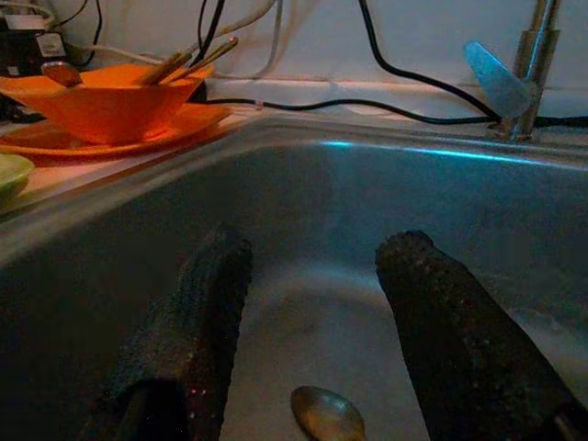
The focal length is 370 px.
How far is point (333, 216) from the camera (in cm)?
37.8
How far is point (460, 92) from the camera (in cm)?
35.5
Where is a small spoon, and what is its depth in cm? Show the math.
Location: (329, 414)
Endpoints: (293, 413), (360, 413)
Apparent size = 360 - 293 = 67 px
Real size: about 5.3 cm
Depth = focal length * real size / apparent size = 370 * 5.3 / 67 = 29.3 cm
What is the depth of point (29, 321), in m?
0.200
